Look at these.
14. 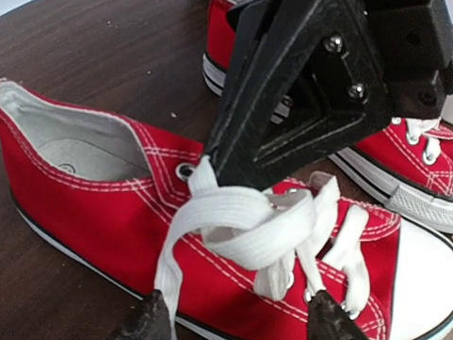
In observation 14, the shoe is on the right.
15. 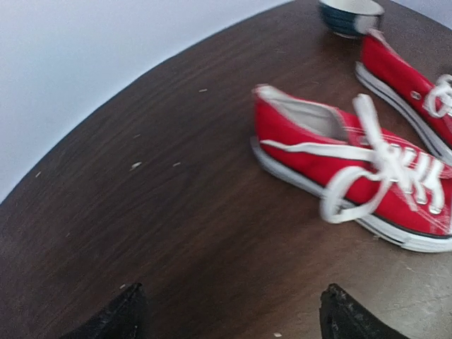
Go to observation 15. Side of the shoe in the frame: right.
